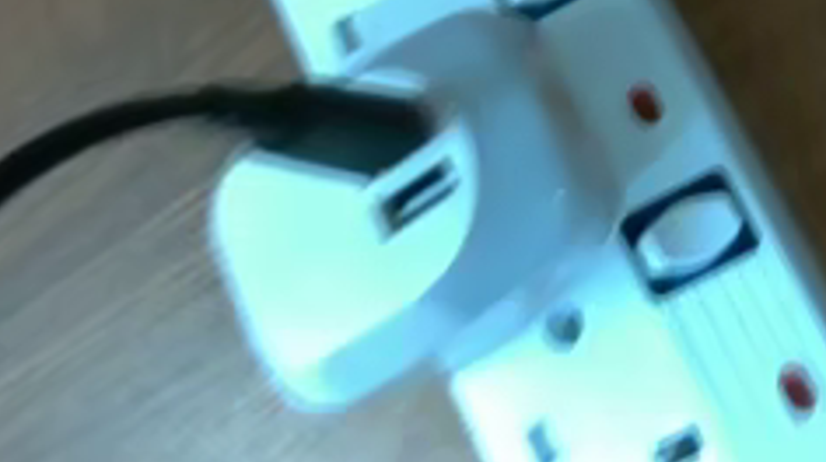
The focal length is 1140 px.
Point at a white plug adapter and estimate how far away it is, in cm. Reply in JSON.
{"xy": [397, 267], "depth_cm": 17.0}
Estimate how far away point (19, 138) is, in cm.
29.6
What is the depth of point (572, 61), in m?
0.198
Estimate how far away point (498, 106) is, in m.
0.168
